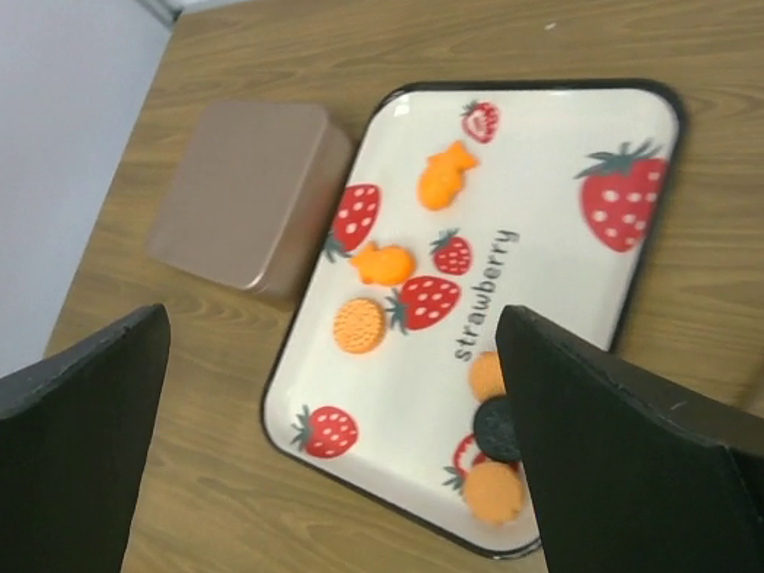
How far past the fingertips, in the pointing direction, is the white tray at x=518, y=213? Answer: 29.3 cm
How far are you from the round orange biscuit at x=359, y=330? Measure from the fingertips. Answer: 36.5 cm
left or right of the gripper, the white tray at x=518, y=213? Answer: right
